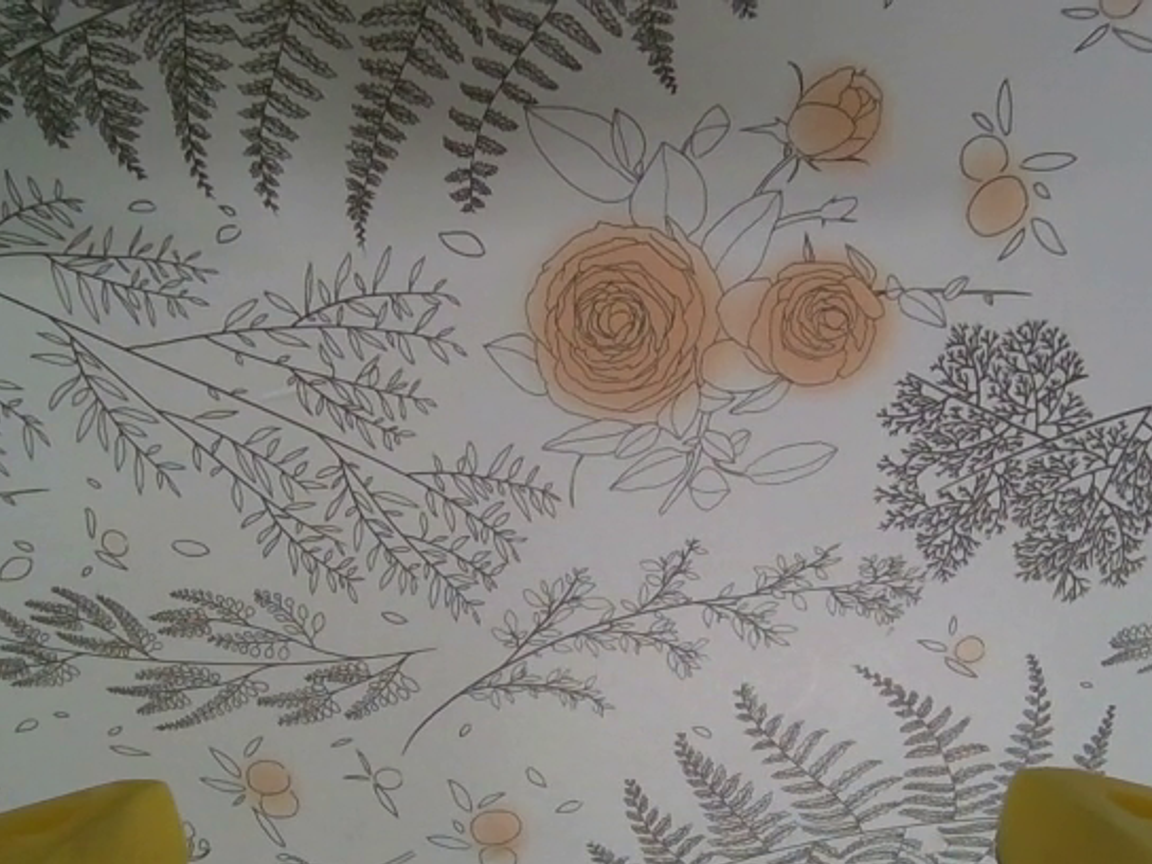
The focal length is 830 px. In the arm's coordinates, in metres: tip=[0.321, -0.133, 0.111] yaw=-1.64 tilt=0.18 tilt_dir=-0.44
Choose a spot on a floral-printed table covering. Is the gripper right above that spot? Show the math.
Floral-printed table covering: at (579, 456)
Where the gripper would land: (557, 545)
Gap right in the image ≈ 0.006 m
Gap up in the image ≈ 0.020 m
Image right, in the arm's axes = (cos(yaw), sin(yaw)) = (cos(-1.64), sin(-1.64)) = (-0.069, -0.998)
Image up, in the arm's axes = (-sin(yaw), cos(yaw)) = (0.998, -0.069)
Move = gap right × image right + gap up × image up = 0.006 × (-0.069, -0.998) + 0.020 × (0.998, -0.069) = (0.020, -0.007) m
Goal = tip + move = (0.321, -0.133) + (0.020, -0.007) = (0.341, -0.140) m
Distance to move = √(0.020² + (-0.007)²) = 0.021 m
Lined up (within 0.02 m)? 0.021 ≥ 0.02, so no
